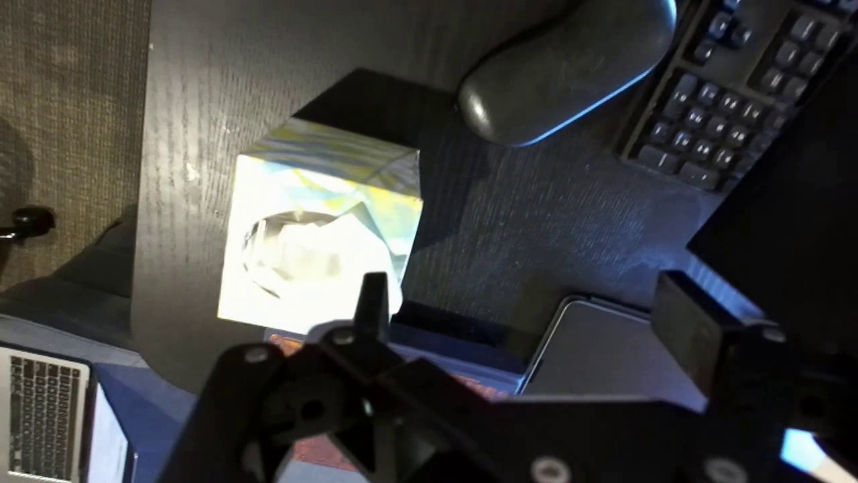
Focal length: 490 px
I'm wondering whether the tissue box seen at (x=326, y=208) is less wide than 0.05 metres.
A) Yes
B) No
B
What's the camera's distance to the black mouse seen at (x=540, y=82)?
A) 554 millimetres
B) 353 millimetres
B
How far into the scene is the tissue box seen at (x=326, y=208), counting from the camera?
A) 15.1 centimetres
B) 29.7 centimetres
B
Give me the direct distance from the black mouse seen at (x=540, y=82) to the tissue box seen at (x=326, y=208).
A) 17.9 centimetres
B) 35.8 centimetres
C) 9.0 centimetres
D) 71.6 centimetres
A
